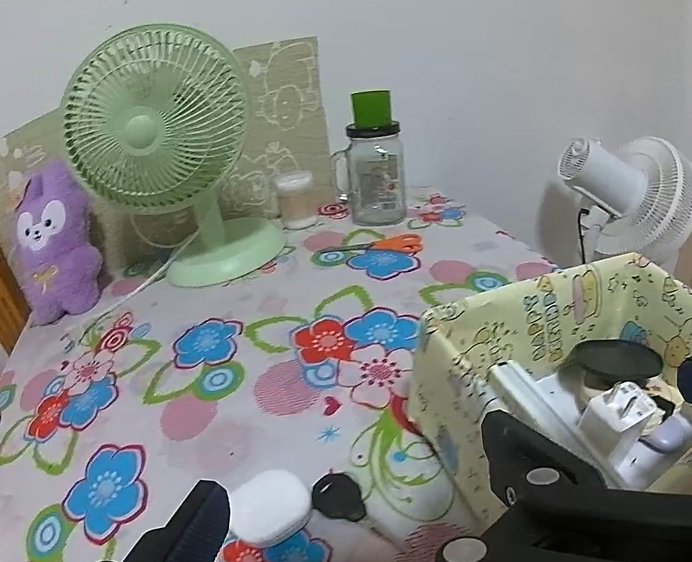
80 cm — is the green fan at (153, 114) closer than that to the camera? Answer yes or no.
Yes
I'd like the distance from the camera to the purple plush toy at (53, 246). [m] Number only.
0.485
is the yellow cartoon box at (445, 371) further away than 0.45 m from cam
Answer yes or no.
No
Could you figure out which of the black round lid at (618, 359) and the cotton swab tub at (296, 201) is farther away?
cotton swab tub
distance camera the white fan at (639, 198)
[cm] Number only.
64.2
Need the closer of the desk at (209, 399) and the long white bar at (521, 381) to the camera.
long white bar
